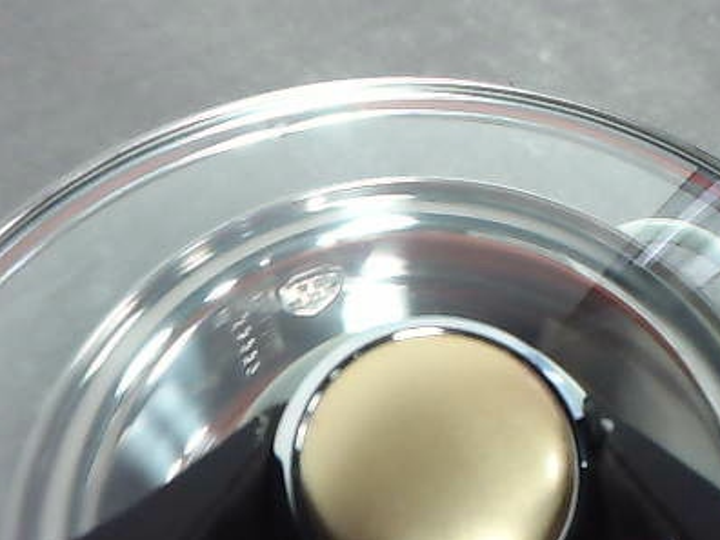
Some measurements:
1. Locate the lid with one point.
(111,297)
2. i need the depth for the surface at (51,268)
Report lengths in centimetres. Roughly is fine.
19 centimeters.
